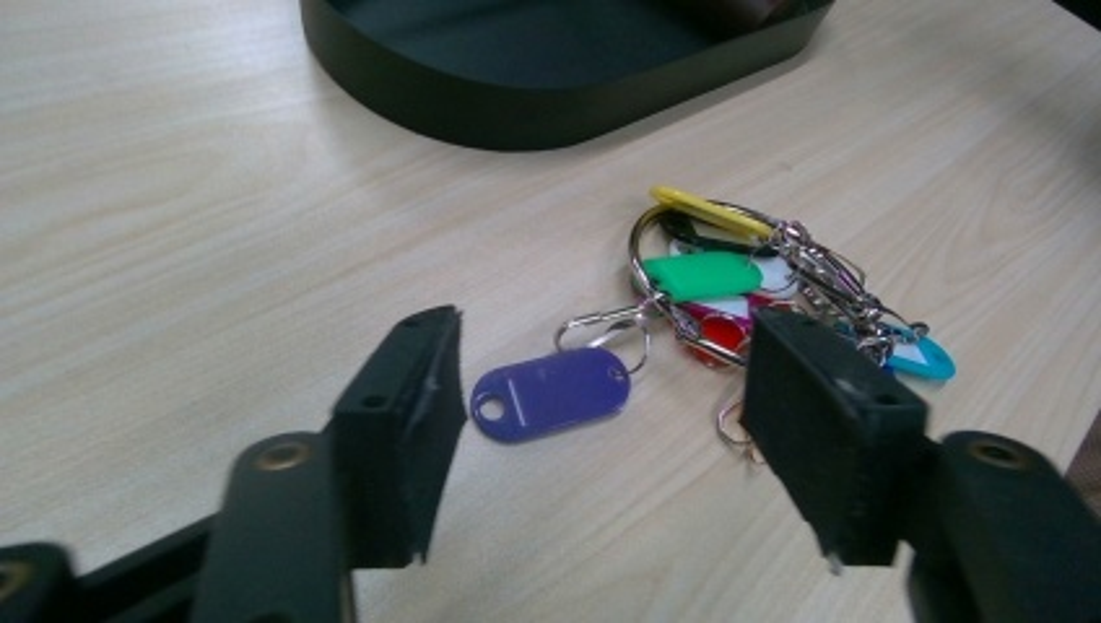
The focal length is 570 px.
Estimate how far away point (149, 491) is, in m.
0.131
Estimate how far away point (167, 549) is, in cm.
6.3
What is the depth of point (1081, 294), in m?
0.250
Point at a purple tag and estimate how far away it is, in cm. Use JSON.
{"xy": [536, 395], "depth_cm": 16.0}
